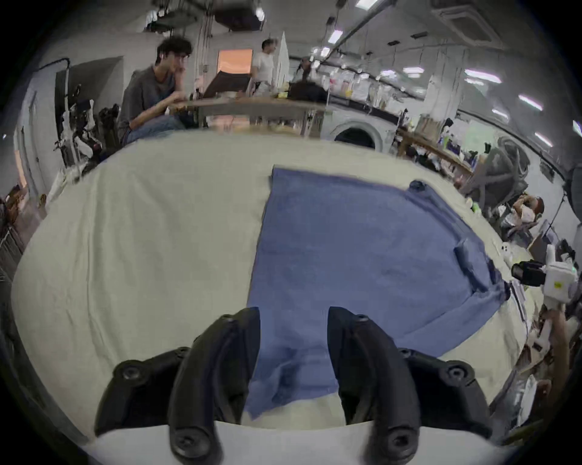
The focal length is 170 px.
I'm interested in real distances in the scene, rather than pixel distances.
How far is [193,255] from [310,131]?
1.241 metres

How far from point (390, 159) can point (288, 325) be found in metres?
0.990

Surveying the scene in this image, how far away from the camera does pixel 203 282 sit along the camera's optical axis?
18.1 centimetres

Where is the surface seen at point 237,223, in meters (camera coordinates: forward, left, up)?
(0.259, 0.084, 0.014)

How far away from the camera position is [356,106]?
36.51 inches

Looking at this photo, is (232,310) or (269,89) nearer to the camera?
(232,310)

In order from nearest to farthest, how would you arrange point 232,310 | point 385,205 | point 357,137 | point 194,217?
point 232,310, point 194,217, point 385,205, point 357,137

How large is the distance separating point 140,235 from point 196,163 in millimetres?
275

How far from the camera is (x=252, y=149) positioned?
532 millimetres

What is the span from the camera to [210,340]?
0.210 feet

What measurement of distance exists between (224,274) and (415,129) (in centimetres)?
182.6

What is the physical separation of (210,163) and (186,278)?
34.7 cm

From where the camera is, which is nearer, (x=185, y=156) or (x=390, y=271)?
(x=390, y=271)

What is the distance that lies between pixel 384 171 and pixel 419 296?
1.739 feet

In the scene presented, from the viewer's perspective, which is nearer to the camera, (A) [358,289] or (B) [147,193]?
(A) [358,289]

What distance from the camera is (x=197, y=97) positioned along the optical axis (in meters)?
0.717

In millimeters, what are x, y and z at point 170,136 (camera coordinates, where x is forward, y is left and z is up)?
(635, 603, 484)

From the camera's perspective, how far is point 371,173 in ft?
1.720

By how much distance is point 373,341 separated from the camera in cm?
6.4

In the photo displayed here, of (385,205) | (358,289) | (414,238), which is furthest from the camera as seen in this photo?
(385,205)

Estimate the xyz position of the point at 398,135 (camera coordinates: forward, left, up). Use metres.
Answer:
(1.049, -0.844, 0.769)

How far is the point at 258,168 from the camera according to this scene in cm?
41.2

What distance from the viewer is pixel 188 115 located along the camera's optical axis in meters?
0.895
